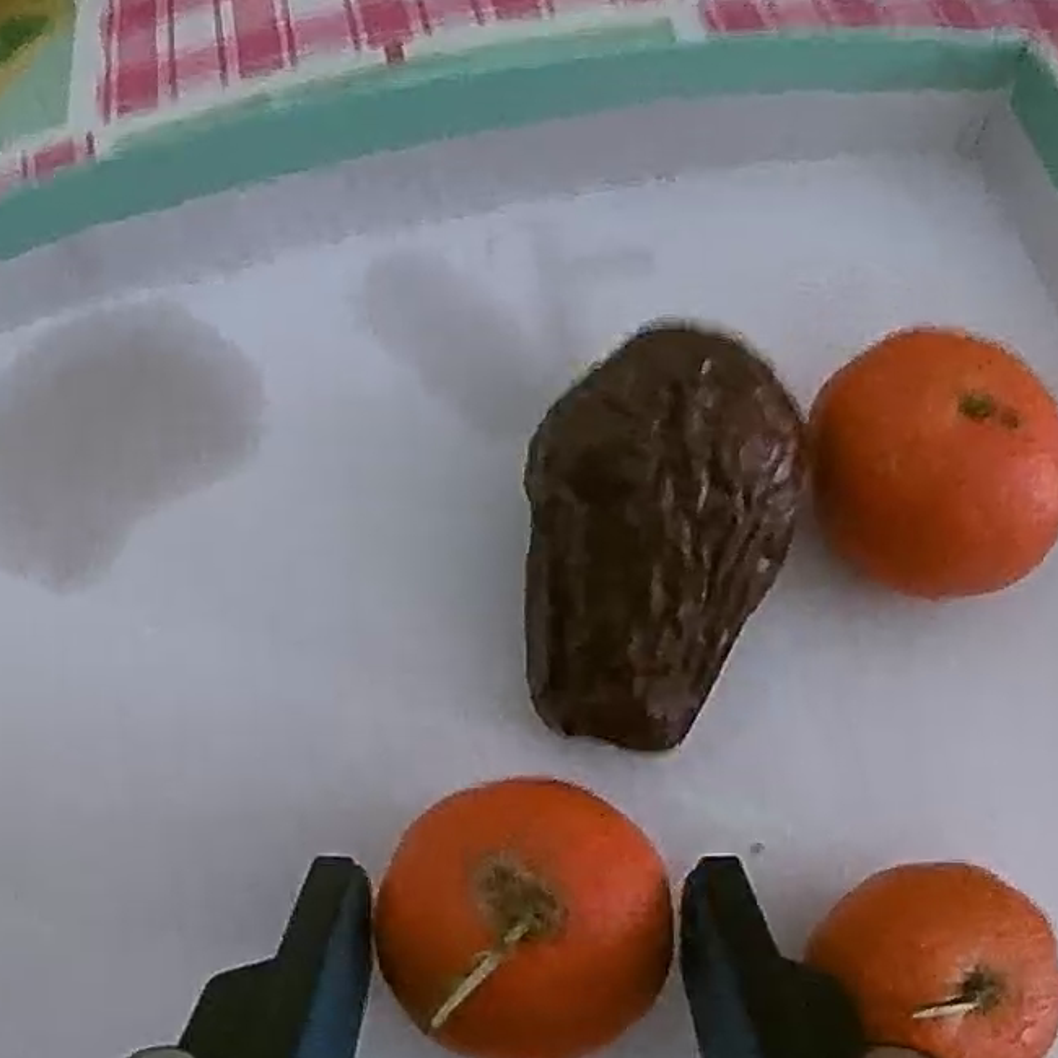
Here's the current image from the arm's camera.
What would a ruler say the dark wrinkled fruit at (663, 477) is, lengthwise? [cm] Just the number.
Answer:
5.4
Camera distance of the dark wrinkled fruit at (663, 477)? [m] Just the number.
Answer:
0.119
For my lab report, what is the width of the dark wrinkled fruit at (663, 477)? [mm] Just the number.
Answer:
33
